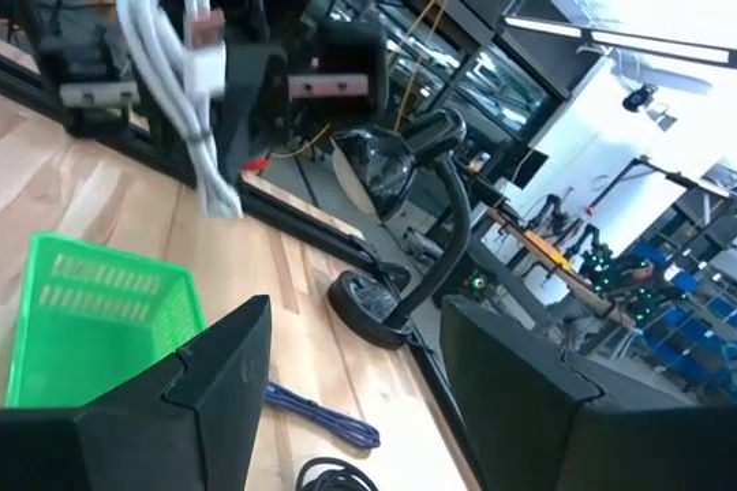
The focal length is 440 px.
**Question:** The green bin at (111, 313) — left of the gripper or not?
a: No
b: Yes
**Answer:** b

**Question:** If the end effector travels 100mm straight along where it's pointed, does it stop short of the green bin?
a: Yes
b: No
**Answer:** a

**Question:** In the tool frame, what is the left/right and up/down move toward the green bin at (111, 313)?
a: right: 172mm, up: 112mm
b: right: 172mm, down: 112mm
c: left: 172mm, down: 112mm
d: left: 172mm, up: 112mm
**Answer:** c

